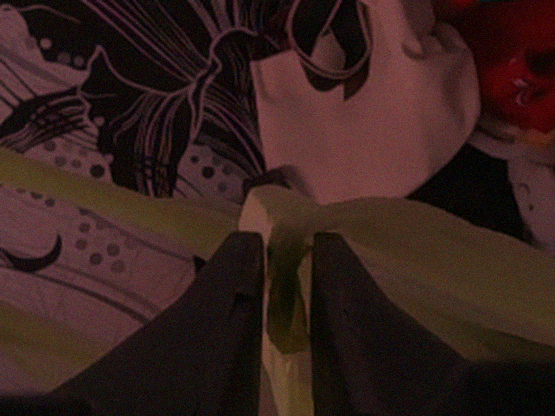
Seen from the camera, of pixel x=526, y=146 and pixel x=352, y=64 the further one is pixel x=352, y=64.
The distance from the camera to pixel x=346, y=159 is 831 millimetres.
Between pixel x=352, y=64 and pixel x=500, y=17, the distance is 157 millimetres.
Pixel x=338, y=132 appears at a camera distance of 841 millimetres.
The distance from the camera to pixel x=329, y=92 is 842 millimetres.
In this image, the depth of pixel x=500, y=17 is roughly 720 millimetres.
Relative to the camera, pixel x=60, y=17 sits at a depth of 788 millimetres.
